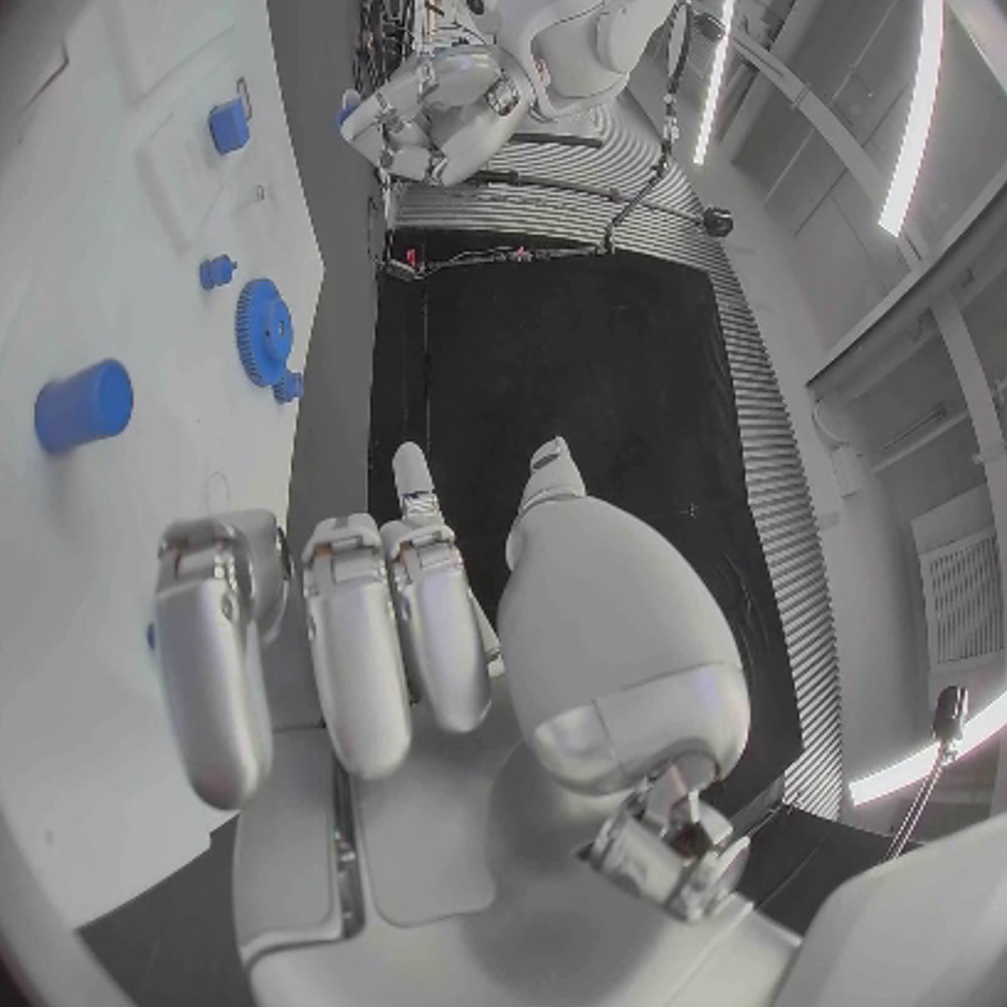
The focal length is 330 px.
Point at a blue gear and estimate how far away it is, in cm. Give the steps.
Pixel: (260, 319)
Opposite edges: (264, 280), (264, 386)
Size in pixels = 386 − 280 = 106 px
Real size ≈ 5.9 cm
Depth = focal length × real size / size in pixels = 330 × 5.9 / 106 = 18.4 cm
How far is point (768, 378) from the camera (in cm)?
135.6
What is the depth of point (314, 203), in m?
0.262
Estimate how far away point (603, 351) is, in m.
1.027
